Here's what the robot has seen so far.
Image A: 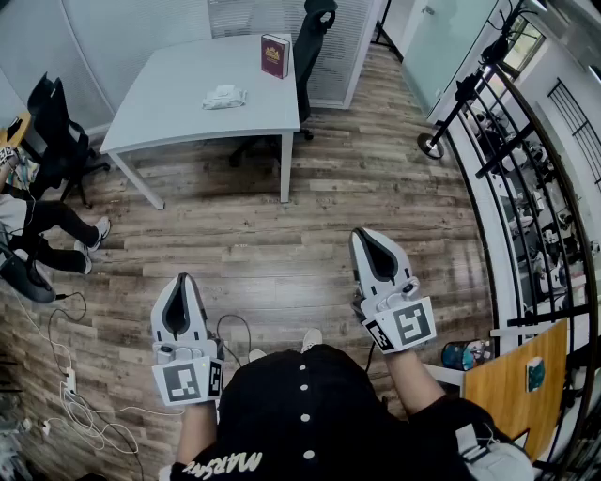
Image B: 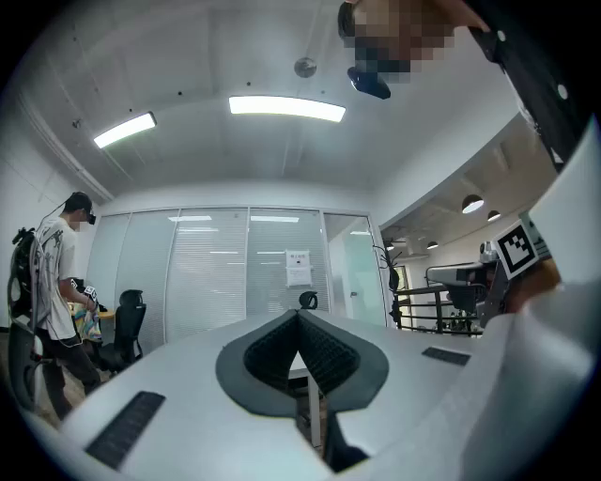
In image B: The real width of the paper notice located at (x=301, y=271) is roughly 0.34 m.
